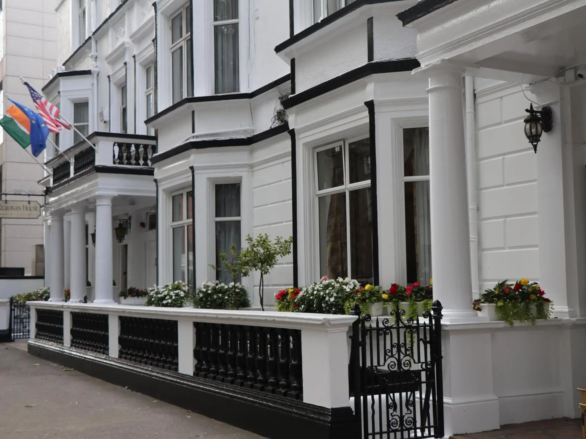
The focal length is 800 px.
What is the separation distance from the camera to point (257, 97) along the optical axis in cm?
1386

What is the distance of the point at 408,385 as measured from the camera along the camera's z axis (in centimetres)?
695

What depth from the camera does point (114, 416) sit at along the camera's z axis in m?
9.16

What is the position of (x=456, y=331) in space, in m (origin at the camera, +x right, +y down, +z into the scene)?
(1.47, 1.01, 7.18)

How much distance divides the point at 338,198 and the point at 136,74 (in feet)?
34.1

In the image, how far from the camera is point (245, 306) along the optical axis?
13.5 m

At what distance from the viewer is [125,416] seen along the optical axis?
9142mm

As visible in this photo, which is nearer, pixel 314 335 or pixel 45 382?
pixel 314 335

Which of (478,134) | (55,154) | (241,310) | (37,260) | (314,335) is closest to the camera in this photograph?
(314,335)

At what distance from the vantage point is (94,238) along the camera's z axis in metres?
23.6

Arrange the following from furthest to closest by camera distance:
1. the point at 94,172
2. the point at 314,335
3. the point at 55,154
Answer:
the point at 55,154 > the point at 94,172 > the point at 314,335

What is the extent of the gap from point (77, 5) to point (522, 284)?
20.6 m

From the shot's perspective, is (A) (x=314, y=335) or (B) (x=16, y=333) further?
(B) (x=16, y=333)

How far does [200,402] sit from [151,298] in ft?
19.4

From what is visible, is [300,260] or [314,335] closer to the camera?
[314,335]

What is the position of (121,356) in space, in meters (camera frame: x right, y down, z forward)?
(-2.64, 2.10, 12.23)

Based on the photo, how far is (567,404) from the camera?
7.74 m

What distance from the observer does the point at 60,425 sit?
28.4 feet

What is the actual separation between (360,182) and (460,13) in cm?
338

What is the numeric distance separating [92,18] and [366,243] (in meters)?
15.4

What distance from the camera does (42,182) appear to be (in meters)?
28.0

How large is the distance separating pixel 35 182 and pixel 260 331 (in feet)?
99.4

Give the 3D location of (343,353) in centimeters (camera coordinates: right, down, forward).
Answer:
(43, 114, 680)
